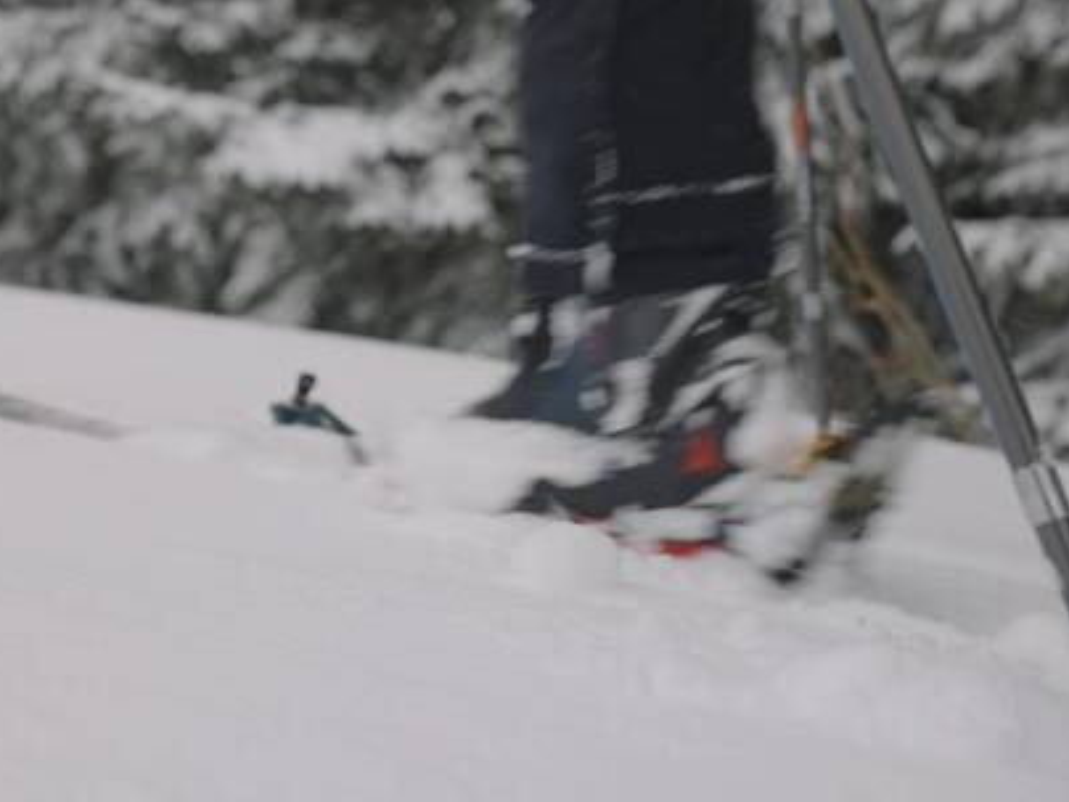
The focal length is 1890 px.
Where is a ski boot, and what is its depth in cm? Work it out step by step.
Position in the image: (713, 440)
Endpoints: (572, 353), (863, 530)
Apparent size = √((863 − 572)² + (530 − 353)²) = 341 px
Physical size ≈ 33.6 cm
Depth = focal length × physical size / apparent size = 1890 × 33.6 / 341 = 186.2 cm
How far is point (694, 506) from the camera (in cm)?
183.4
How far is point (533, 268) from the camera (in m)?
2.005
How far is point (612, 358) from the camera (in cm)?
190.7
